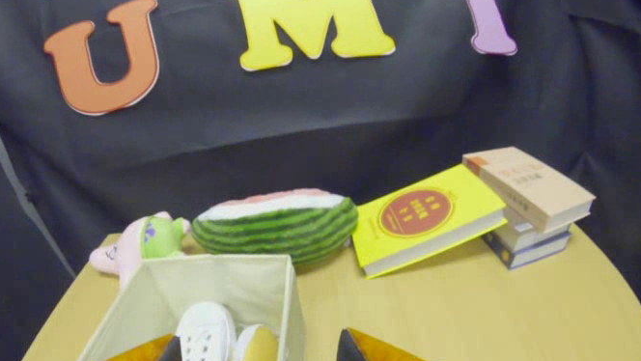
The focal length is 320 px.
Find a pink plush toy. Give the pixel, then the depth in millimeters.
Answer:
(134, 244), 448 millimeters

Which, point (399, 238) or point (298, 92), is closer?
point (399, 238)

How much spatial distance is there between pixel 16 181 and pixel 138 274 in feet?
2.461

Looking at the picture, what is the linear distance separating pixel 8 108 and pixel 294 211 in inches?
33.92

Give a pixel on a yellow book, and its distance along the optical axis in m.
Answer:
[423,218], 0.530 m

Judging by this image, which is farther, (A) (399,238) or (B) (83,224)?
(B) (83,224)

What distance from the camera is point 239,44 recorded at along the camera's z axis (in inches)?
24.81

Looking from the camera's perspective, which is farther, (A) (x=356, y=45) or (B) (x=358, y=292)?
(A) (x=356, y=45)

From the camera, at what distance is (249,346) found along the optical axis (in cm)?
23.5

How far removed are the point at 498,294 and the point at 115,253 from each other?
68.1cm

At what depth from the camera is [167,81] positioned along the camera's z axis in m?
0.629

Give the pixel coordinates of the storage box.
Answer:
(284,346)

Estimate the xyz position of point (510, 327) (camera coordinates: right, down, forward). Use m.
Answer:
(0.300, 0.228, 0.362)

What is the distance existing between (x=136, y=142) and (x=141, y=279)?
497 millimetres

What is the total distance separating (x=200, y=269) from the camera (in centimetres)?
31.3

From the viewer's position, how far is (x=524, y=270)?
47.7 centimetres

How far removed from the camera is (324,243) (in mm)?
506

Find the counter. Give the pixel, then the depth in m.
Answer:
[496, 317], 0.387 m

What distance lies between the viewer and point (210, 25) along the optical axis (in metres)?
0.596

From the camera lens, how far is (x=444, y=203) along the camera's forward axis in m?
0.543

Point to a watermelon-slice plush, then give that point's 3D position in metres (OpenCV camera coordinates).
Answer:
[276,225], at (-0.066, 0.078, 0.471)

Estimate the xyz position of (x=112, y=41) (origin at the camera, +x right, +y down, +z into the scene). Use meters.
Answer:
(-0.452, -0.404, 0.559)
